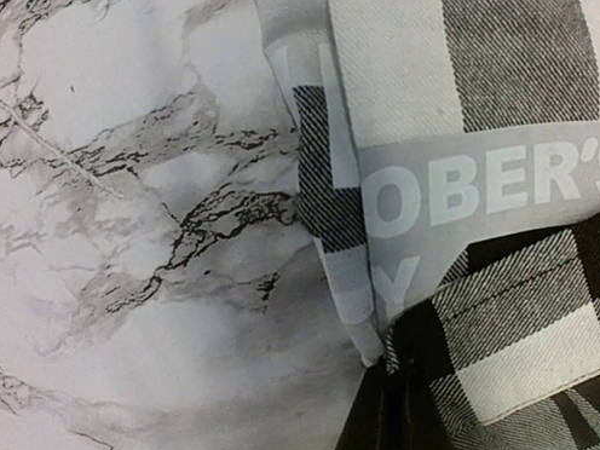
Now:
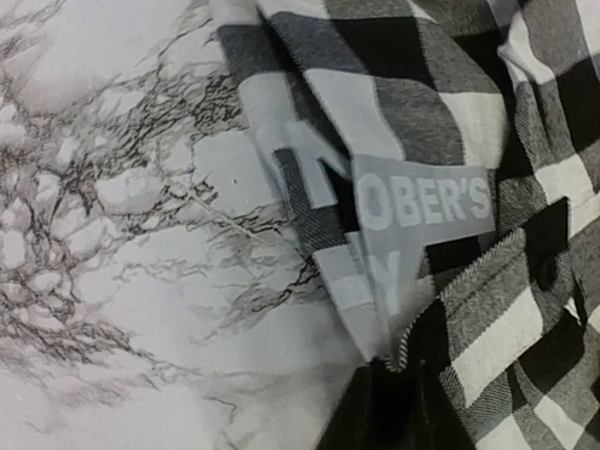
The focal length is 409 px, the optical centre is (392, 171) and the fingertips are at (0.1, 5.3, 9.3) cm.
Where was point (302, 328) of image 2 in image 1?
[187, 342]
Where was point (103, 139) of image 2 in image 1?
out of view
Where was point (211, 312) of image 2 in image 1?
[52, 310]
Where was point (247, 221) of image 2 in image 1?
[87, 157]
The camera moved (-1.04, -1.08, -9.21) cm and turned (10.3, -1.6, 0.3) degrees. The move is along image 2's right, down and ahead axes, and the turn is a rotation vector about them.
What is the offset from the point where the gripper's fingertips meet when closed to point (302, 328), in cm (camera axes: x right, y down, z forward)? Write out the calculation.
In image 1: (187, 342)
Lens distortion: too large to triangulate
Depth ≈ 17.7 cm
Right of the camera ≈ -4.2 cm
Down from the camera ≈ 7.3 cm
From the fingertips = (right, down, depth) − fingertips = (-4.2, 7.3, 17.7) − (0.1, 5.3, 9.3) = (-4.3, 2.0, 8.4) cm
Between the fingers? no
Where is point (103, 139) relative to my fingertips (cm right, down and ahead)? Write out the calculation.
In image 1: out of view, so can't triangulate
Depth ≈ 17.6 cm
Right of the camera ≈ -15.1 cm
Down from the camera ≈ -1.7 cm
From the fingertips = (right, down, depth) − fingertips = (-15.1, -1.7, 17.6) − (0.1, 5.3, 9.3) = (-15.2, -7.0, 8.3) cm
Between the fingers? no
